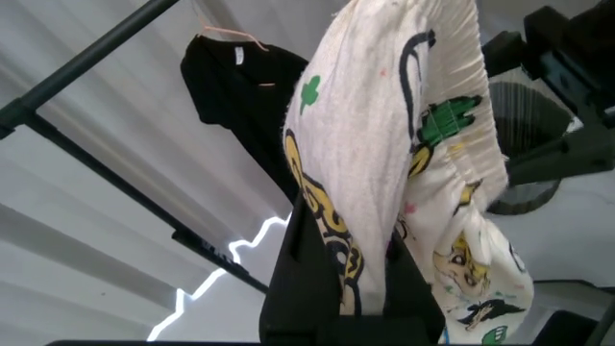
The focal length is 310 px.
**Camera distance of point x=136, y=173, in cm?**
114.4

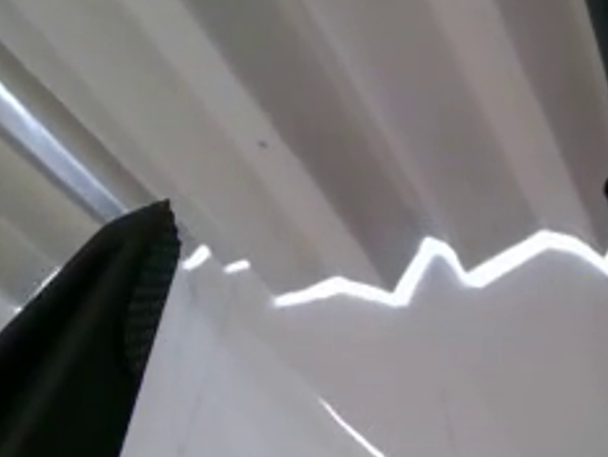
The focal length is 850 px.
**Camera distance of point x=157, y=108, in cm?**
130.2

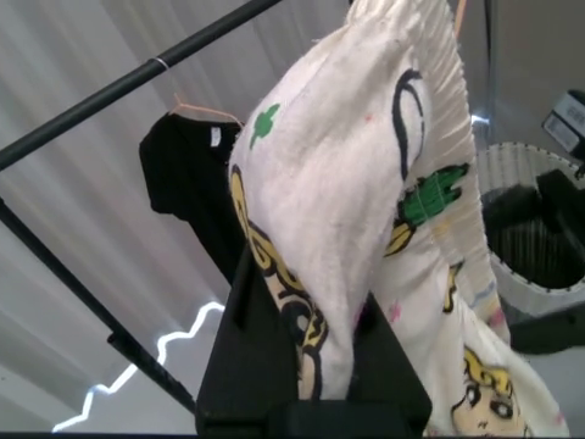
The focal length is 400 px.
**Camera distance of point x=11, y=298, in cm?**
107.6

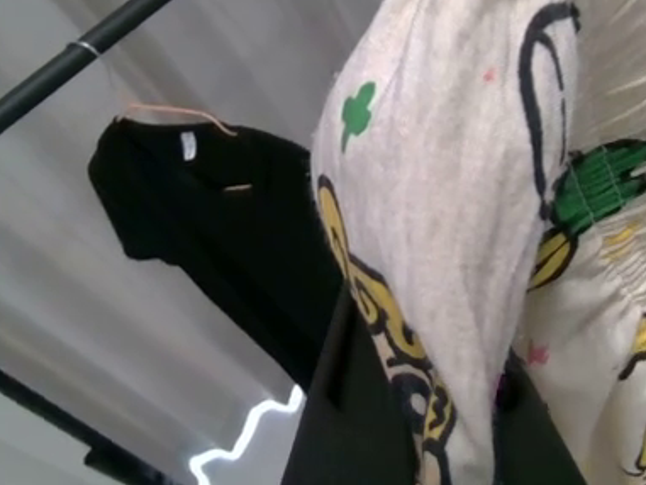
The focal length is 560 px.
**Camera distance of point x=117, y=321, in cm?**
129.0

